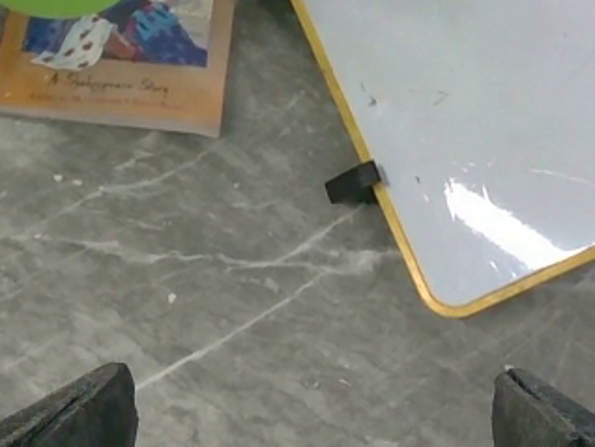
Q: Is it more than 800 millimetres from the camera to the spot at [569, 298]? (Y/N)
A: N
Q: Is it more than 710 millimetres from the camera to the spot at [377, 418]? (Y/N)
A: N
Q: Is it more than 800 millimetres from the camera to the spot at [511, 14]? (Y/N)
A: N
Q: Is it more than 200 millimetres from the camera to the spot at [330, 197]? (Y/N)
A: Y
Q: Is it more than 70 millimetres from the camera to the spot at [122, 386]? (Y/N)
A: Y
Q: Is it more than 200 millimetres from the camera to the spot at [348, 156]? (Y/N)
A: Y
